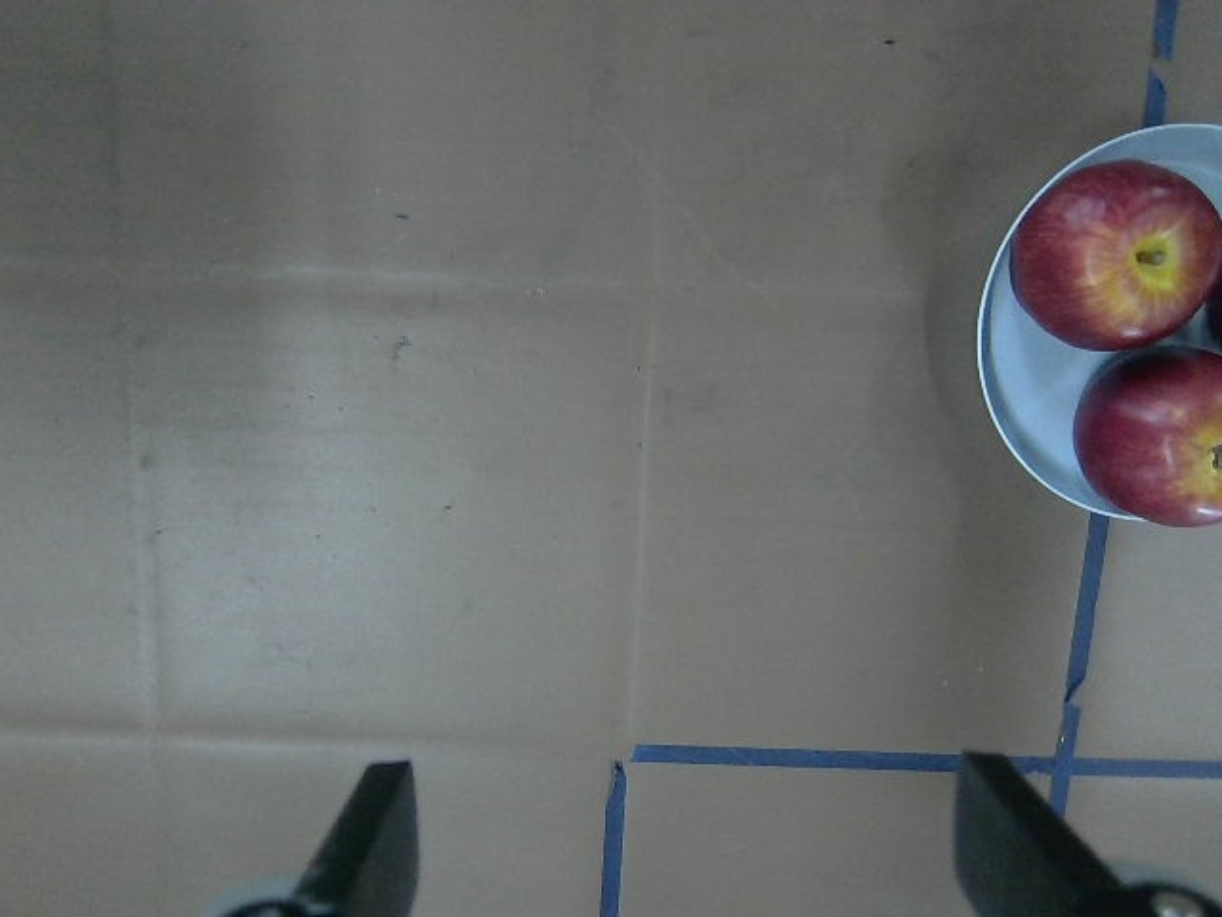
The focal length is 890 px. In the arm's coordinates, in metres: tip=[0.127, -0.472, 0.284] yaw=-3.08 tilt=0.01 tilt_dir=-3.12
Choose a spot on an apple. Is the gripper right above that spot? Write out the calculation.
Apple: pixel (1117, 247)
Spot straight below the gripper: (635, 510)
Gap right in the image ~ 0.195 m
Gap up in the image ~ 0.116 m
Image right, in the arm's axes = (cos(yaw), sin(yaw)) = (cos(-3.08), sin(-3.08)) = (-0.998, -0.062)
Image up, in the arm's axes = (-sin(yaw), cos(yaw)) = (0.062, -0.998)
Move = gap right * image right + gap up * image up = 0.195 * (-0.998, -0.062) + 0.116 * (0.062, -0.998) = (-0.187, -0.128) m
New position = tip + move = (0.127, -0.472) + (-0.187, -0.128) = (-0.060, -0.600) m
Distance to move = sqrt((-0.187)**2 + (-0.128)**2) = 0.227 m
Lined up (within 0.02 m)? 0.227 >= 0.02, so no
